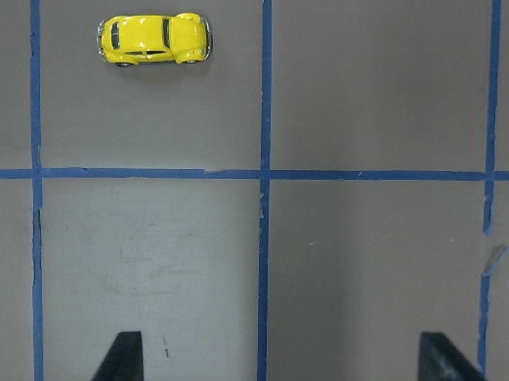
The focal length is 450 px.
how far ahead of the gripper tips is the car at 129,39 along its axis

298 mm.

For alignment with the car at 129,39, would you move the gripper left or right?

Left.

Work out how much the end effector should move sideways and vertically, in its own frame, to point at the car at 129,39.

Left: 122 mm and up: 164 mm.

